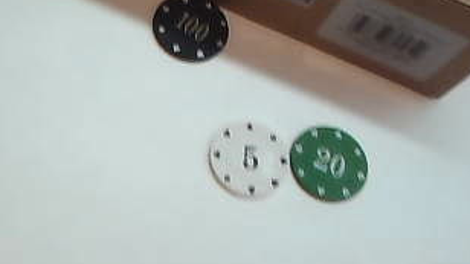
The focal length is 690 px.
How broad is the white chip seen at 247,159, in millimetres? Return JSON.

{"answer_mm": 38}

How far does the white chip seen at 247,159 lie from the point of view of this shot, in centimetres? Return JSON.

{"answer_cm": 32.4}

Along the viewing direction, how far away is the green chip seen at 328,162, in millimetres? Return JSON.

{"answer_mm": 331}

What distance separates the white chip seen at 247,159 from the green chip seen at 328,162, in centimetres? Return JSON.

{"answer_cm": 4.0}

